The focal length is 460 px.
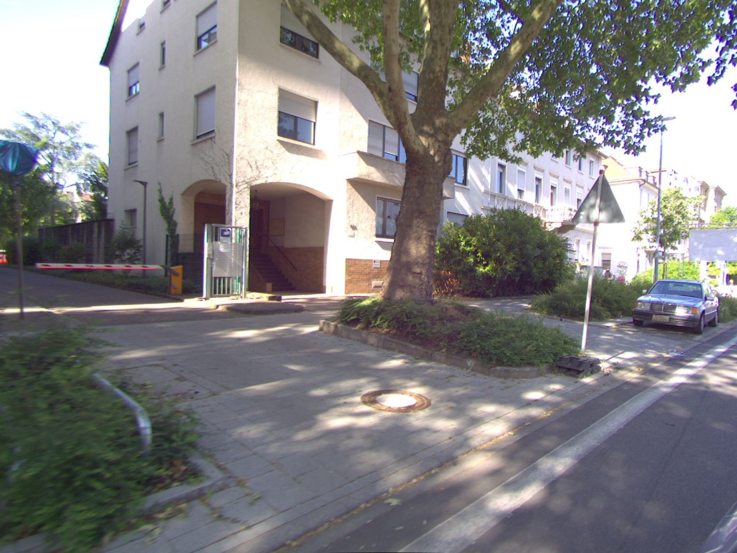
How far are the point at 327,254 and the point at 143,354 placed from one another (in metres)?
12.3

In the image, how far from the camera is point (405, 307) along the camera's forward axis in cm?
770

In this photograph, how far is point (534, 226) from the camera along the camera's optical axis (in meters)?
20.7

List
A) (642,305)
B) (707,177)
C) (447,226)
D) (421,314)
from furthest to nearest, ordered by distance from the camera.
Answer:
(707,177) > (447,226) > (642,305) > (421,314)

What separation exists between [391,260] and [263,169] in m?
9.12

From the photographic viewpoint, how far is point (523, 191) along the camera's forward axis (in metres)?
29.6

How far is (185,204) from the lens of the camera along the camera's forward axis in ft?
61.0

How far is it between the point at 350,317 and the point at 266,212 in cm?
1524

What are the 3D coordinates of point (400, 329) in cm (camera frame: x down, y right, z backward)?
(89, 57, -790)

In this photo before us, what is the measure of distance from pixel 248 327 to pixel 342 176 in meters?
10.4

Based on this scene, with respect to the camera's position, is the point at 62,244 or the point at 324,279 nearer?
the point at 324,279

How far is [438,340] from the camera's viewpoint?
727 cm

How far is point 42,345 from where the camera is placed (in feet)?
13.8

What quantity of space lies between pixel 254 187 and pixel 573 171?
85.5 feet

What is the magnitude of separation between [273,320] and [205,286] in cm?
429

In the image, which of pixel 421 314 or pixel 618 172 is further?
pixel 618 172

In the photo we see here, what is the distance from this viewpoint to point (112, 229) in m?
24.3

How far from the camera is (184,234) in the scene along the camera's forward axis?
61.0 feet

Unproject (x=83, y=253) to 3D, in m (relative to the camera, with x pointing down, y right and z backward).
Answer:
(-1.22, -15.39, -25.39)

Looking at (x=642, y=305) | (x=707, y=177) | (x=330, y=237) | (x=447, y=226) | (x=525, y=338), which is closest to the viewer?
(x=525, y=338)

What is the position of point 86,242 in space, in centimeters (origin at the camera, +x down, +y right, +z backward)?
(-182, -1569, -2623)

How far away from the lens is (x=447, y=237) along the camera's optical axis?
19897 mm

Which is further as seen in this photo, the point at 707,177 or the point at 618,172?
the point at 707,177
